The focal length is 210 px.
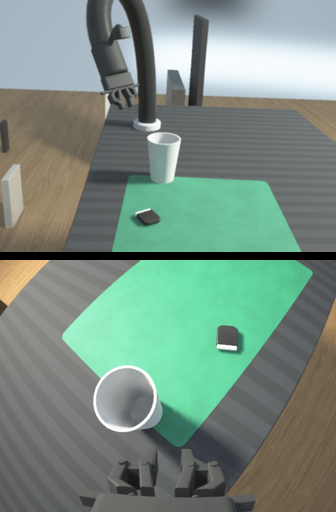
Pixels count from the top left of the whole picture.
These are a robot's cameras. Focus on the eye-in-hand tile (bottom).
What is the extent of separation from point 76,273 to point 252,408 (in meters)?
0.535

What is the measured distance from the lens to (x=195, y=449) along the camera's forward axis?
1.041 ft

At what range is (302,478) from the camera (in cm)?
102.2

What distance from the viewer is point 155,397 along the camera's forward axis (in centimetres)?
23.8

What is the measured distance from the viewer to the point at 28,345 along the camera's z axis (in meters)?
0.432

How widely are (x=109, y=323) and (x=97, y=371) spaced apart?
104 mm

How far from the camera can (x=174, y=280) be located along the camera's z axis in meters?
0.413

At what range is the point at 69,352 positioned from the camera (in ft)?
1.323

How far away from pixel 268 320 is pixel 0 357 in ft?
2.141

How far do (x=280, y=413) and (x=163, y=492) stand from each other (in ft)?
0.754

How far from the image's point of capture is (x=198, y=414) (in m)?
0.331

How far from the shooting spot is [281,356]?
336 millimetres

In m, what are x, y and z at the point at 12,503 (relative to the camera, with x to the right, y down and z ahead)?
(-0.356, 0.259, 0.334)

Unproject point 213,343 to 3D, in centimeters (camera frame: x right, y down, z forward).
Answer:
(8.1, -7.6, 36.0)

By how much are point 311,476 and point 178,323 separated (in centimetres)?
127.0

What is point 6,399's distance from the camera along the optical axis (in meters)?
0.403

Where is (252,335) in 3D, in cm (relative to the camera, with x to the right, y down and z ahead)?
(15.3, -9.2, 35.4)
